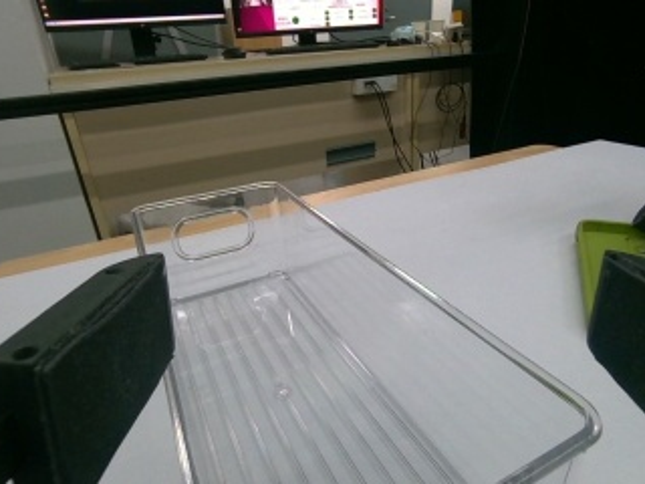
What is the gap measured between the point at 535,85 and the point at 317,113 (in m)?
0.753

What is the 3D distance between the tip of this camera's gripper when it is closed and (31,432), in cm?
7.8

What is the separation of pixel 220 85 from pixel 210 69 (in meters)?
0.329

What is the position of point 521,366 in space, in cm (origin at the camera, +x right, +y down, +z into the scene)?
(5.9, 3.7, 12.7)

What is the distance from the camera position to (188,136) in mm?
1409

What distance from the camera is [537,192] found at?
1.530 ft

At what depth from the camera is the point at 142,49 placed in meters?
1.689

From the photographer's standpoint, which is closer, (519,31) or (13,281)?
(13,281)

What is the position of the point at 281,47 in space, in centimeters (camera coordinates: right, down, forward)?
(-16.7, -79.0, 177.3)

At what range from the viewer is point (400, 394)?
213 mm

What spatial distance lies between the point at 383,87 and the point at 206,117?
2.191ft

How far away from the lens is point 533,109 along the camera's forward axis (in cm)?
149.6

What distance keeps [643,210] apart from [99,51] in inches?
82.15

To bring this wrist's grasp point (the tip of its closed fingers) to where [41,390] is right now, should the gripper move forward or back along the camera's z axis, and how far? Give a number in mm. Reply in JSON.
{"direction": "back", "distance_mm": 58}

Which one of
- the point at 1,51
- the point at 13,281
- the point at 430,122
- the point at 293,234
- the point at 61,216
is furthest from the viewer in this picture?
the point at 430,122

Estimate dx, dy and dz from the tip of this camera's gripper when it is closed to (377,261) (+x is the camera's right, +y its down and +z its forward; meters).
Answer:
(0.012, 0.001, 0.083)

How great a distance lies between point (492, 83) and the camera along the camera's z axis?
1507 millimetres

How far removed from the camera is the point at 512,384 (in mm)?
132

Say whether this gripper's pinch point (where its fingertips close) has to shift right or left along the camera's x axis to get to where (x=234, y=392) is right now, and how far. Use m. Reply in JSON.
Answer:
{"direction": "left", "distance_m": 0.058}

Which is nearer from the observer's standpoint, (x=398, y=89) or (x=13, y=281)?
(x=13, y=281)

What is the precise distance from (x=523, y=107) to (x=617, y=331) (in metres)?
1.617

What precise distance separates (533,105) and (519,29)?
25.8 cm

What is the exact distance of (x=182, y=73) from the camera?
1.317 metres

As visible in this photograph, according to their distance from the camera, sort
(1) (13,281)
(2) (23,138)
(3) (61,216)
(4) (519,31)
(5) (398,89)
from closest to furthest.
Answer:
(1) (13,281)
(2) (23,138)
(3) (61,216)
(4) (519,31)
(5) (398,89)

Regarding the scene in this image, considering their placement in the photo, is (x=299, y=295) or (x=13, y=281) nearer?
(x=299, y=295)

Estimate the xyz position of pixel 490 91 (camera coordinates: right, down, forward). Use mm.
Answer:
(598, -533, 1527)

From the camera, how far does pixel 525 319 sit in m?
0.266
